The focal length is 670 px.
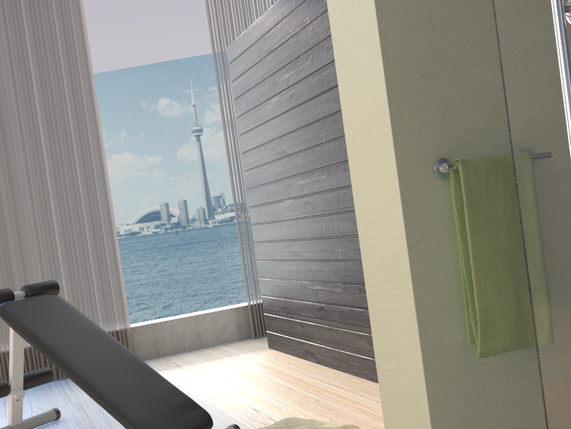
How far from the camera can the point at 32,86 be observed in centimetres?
467

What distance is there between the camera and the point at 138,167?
34891 millimetres

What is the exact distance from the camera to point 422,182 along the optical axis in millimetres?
1447

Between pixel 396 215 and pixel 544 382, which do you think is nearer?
pixel 544 382

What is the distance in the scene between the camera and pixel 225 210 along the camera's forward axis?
3439cm

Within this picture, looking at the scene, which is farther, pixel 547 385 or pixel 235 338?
pixel 235 338

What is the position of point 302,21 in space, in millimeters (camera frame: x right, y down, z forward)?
(91, -1036, 3639)

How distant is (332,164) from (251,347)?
1.85m

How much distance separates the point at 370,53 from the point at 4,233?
3714mm

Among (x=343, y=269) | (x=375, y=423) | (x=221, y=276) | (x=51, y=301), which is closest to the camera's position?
(x=375, y=423)

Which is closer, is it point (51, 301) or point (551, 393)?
point (551, 393)

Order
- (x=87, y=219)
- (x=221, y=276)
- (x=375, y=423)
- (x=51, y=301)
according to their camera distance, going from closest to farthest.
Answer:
(x=375, y=423)
(x=51, y=301)
(x=87, y=219)
(x=221, y=276)

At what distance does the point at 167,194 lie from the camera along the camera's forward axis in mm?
34730

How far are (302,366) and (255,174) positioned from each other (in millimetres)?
1331

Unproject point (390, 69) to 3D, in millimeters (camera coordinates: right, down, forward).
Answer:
(222, -306, 1430)

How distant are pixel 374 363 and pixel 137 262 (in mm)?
32655

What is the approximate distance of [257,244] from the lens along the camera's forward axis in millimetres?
4667

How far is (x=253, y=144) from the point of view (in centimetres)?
450

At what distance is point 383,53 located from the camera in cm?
143

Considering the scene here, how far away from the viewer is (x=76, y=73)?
187 inches

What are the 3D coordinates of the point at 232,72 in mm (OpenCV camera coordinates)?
(-370, -984, 4689)

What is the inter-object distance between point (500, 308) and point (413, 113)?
0.46 m

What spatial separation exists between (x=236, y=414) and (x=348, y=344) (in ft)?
2.53
